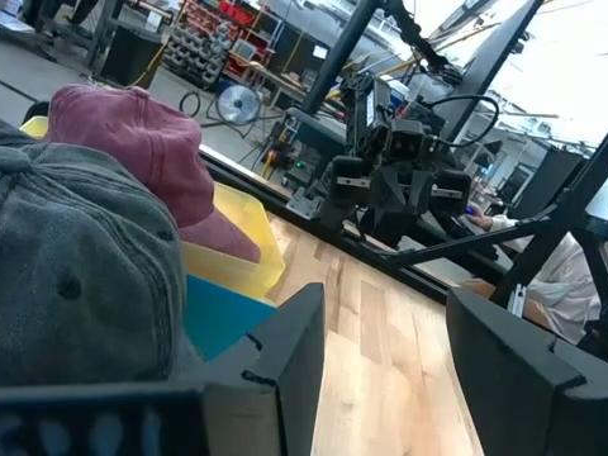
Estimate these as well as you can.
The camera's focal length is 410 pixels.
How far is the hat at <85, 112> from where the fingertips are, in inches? From the end effector fingertips to the hat at <85, 112> it is 11.4 inches.
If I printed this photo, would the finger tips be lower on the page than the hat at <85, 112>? Yes.
